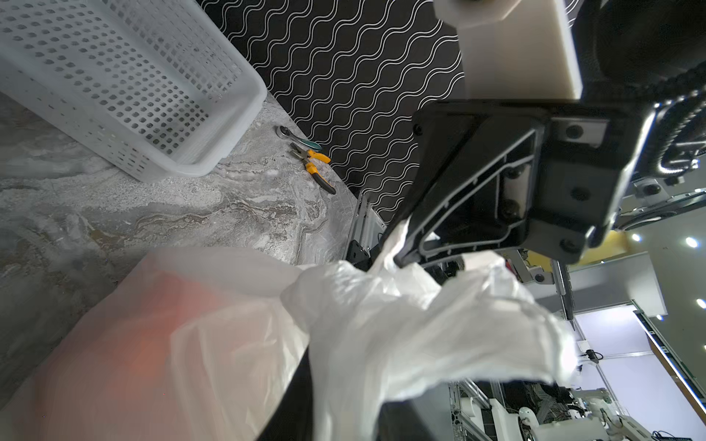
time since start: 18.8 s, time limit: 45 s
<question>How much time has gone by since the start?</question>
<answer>18.8 seconds have gone by since the start.</answer>
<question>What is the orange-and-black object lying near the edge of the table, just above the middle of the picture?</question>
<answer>It looks like a pair of pliers.</answer>
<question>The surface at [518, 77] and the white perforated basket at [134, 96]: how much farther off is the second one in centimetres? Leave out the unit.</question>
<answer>22.4</answer>
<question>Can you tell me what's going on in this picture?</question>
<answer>A black gripper holds a translucent white plastic bag with something reddish-orange inside, over a marbled table with a white basket and hand tools on it.</answer>
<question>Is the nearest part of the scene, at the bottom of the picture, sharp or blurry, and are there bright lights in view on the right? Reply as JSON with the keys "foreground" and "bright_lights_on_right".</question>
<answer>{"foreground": "blurry", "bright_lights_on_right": true}</answer>
